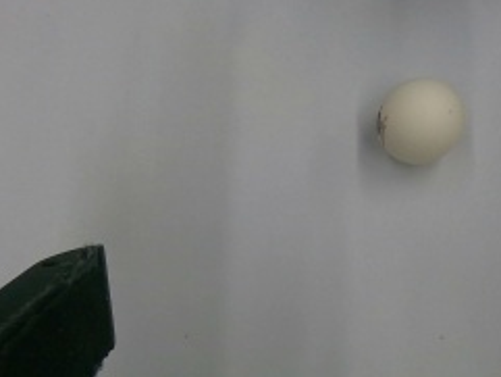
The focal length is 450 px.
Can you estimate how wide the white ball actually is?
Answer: 3.8 cm
